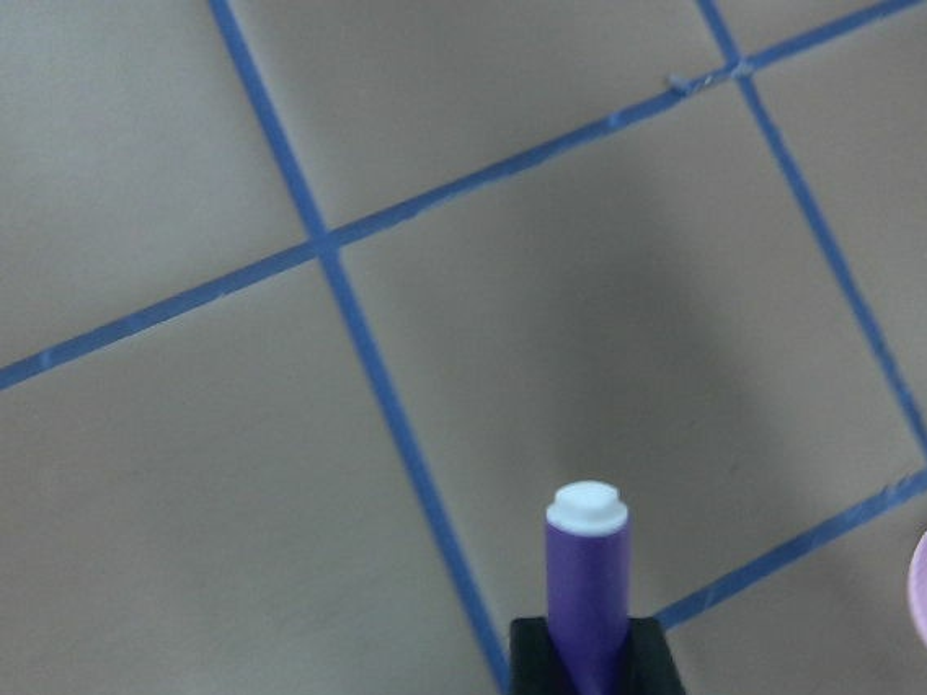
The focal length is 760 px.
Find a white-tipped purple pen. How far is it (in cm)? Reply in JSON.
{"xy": [589, 545], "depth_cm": 13.3}
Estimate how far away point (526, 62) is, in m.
0.412
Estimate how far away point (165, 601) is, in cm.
35.1
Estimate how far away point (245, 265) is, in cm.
38.1
